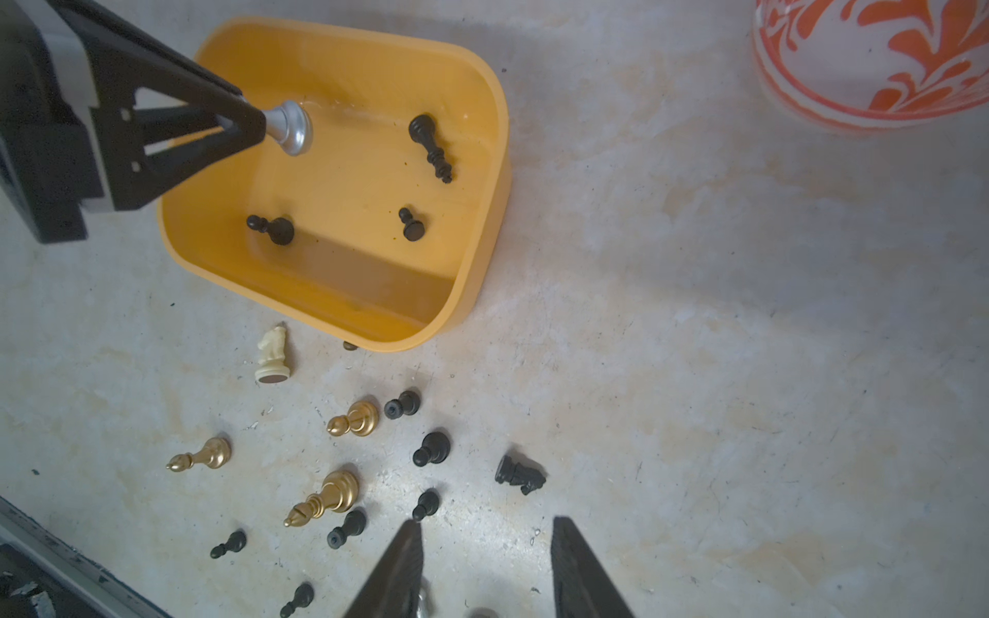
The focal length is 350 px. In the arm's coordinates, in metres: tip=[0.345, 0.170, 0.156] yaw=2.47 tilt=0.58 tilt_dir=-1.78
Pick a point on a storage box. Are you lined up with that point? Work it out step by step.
Storage box: at (375, 283)
Going straight down, the gripper lands at: (551, 416)
Error right in the image ≈ -0.135 m
Error up in the image ≈ 0.087 m
Image right, in the arm's axes = (cos(yaw), sin(yaw)) = (cos(2.47), sin(2.47)) = (-0.783, 0.622)
Image up, in the arm's axes = (-sin(yaw), cos(yaw)) = (-0.622, -0.783)
Move = error right · image right + error up · image up = -0.135 · (-0.783, 0.622) + 0.087 · (-0.622, -0.783) = (0.052, -0.152) m
New position = tip + move = (0.345, 0.170) + (0.052, -0.152) = (0.397, 0.018) m
Distance to move = √(0.052² + (-0.152)²) = 0.161 m
Lined up (within 0.02 m)? 0.161 ≥ 0.02, so no
